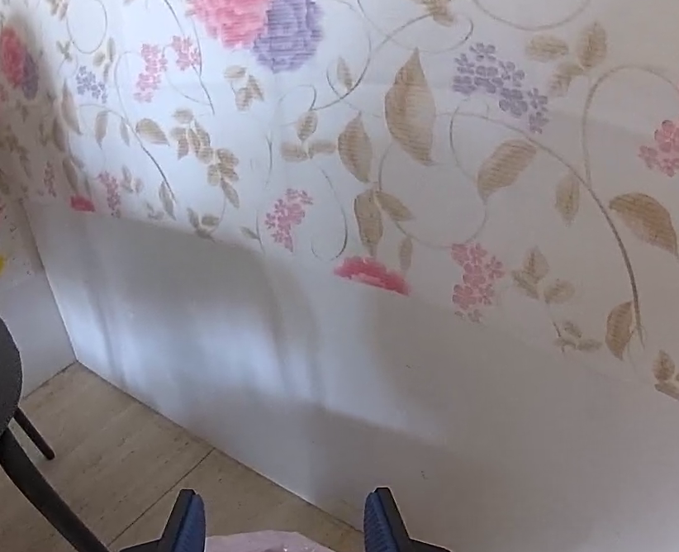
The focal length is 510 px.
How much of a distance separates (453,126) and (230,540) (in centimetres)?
37.6

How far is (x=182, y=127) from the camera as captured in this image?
519mm

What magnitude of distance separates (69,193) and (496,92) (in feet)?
2.154

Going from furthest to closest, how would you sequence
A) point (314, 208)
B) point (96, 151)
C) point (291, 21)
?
1. point (96, 151)
2. point (314, 208)
3. point (291, 21)

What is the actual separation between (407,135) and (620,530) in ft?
1.369

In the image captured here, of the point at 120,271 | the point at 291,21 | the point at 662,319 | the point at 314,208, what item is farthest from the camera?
the point at 120,271

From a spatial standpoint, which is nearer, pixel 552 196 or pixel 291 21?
pixel 552 196

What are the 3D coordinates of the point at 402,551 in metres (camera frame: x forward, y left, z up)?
(0.089, -0.014, -0.053)

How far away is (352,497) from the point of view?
0.648m

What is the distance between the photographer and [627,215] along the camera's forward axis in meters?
0.312

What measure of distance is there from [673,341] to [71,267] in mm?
898

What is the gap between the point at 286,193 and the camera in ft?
1.581

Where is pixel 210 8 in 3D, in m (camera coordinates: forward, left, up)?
(0.427, 0.111, 0.260)

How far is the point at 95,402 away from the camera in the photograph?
3.062 ft

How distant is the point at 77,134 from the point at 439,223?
0.527m

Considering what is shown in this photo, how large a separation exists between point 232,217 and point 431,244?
0.228m

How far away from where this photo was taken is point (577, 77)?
29.2 cm

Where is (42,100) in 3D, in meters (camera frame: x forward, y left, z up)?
(0.650, 0.432, 0.291)

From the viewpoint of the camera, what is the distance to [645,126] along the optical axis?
0.916 feet

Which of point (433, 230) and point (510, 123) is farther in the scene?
point (433, 230)

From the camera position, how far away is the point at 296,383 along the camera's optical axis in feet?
1.981

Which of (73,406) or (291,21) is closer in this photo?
(291,21)

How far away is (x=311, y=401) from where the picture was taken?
604mm
